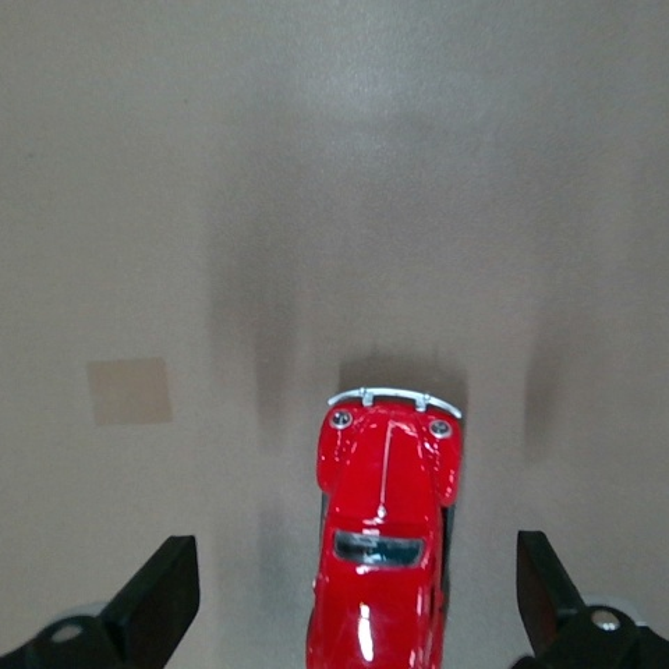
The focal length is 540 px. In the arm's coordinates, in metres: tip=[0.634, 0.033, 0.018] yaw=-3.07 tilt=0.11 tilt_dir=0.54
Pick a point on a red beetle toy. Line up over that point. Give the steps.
Red beetle toy: at (383, 523)
Where the gripper would land: (360, 544)
Offset right in the image ≈ 0.008 m
Offset up in the image ≈ 0.011 m
Image right, in the arm's axes = (cos(yaw), sin(yaw)) = (cos(-3.07), sin(-3.07)) = (-0.997, -0.072)
Image up, in the arm's axes = (-sin(yaw), cos(yaw)) = (0.072, -0.997)
Move = offset right · image right + offset up · image up = 0.008 · (-0.997, -0.072) + 0.011 · (0.072, -0.997) = (-0.007, -0.012) m
Goal = tip + move = (0.634, 0.033) + (-0.007, -0.012) = (0.627, 0.021) m
Length of the move = √((-0.007)² + (-0.012)²) = 0.014 m
Already lined up (within 0.02 m)? 0.014 < 0.02, so yes
